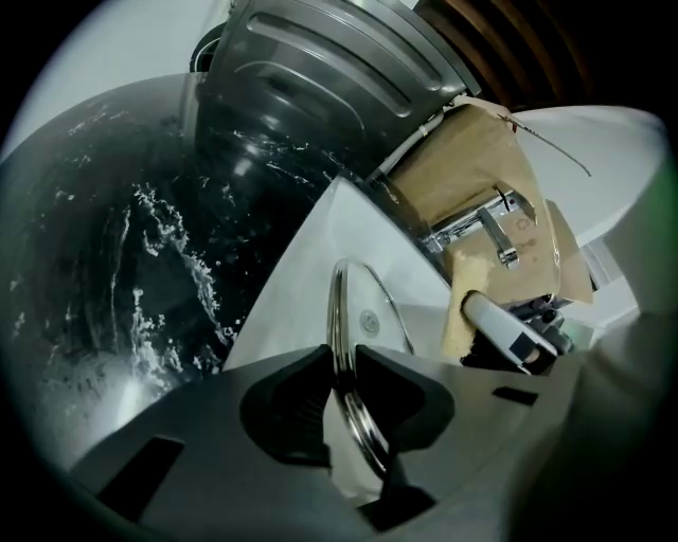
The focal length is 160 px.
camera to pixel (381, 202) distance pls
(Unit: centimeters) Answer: 20.6 cm
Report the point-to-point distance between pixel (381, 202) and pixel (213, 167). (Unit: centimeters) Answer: 19.2 cm
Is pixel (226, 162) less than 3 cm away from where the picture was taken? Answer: no
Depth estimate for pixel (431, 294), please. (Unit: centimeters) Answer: 32.4 cm
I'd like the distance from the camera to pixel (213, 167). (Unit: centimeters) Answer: 7.0 cm
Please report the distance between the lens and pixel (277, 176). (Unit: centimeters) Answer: 9.9 cm
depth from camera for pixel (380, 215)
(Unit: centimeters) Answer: 22.8 cm
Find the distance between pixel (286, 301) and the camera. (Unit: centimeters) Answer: 15.6 cm
